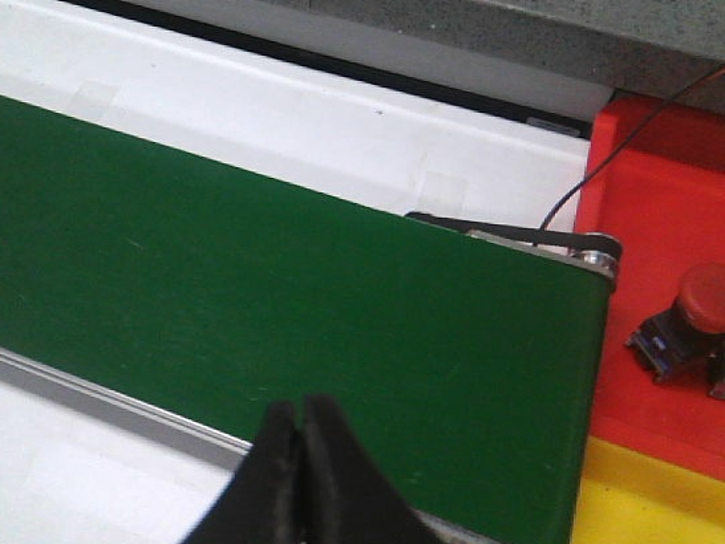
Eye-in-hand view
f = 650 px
Seen from the camera, the red tray at 659,198 lies at a depth of 45.2 centimeters.
The lateral offset of the red tray at 659,198 from the gripper fingertips is 24.4 centimeters to the right.
Only counting the approach direction, the red button at 703,281 is forward of the fingertip plane by 21.4 centimeters.
